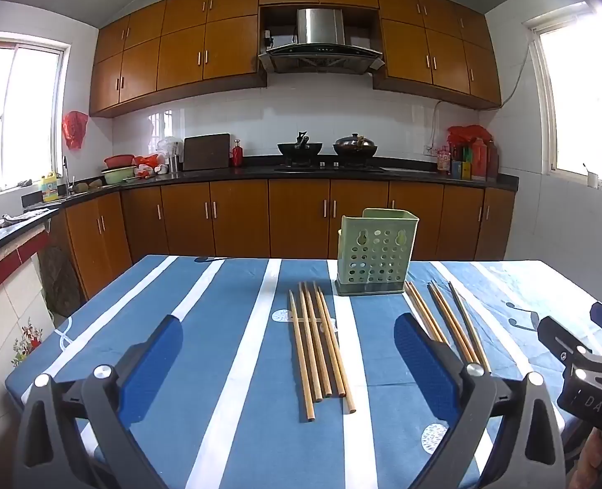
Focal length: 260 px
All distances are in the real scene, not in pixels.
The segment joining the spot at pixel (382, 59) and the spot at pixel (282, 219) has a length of five feet.
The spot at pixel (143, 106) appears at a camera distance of six feet.
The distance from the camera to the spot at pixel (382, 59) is five feet.
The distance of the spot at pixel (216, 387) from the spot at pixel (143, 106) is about eight feet.
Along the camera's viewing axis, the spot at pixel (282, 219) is five feet out.
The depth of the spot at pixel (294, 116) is six feet.
